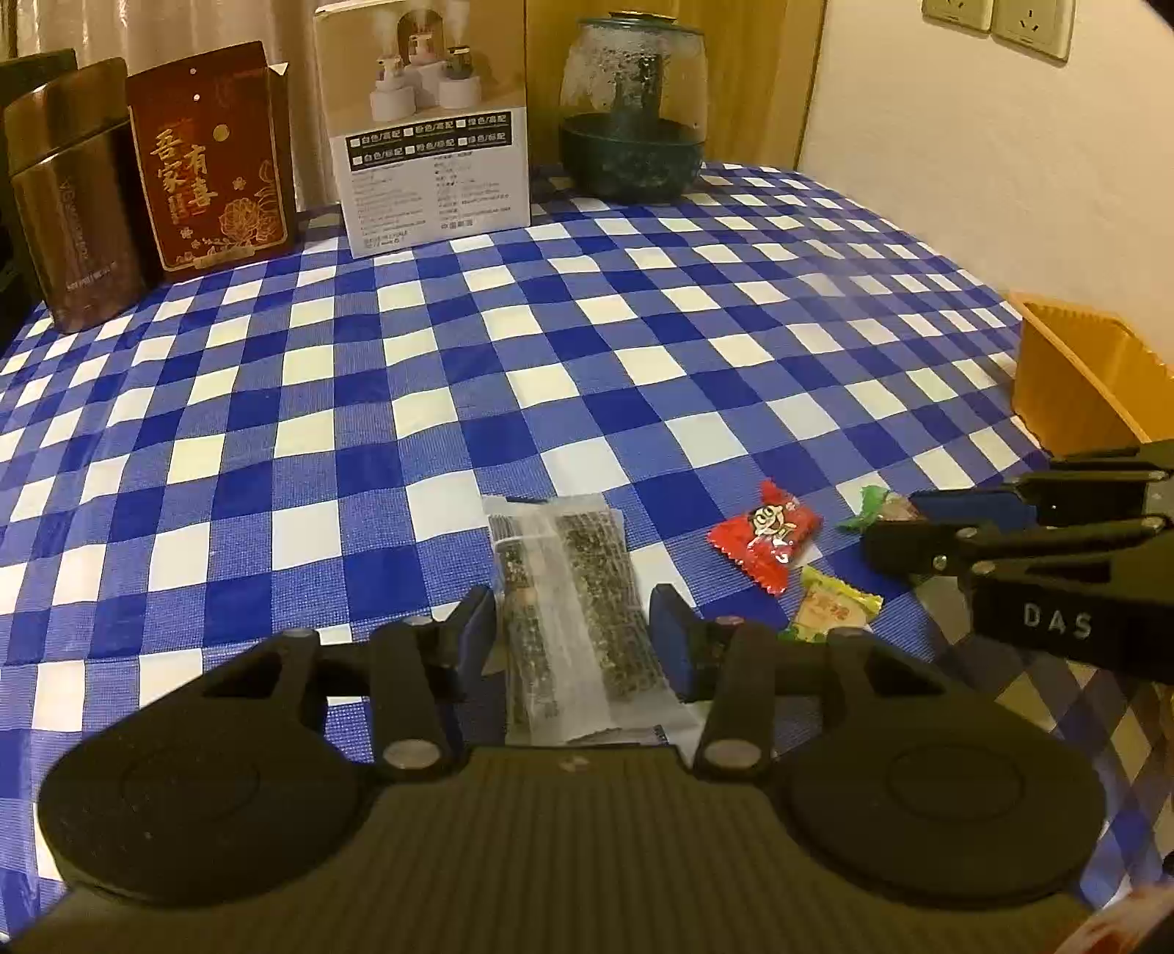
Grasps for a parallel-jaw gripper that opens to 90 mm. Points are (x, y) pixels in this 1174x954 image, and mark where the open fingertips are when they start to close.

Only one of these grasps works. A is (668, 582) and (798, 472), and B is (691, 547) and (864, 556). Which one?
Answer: A

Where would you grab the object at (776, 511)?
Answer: [[722, 591], [805, 496]]

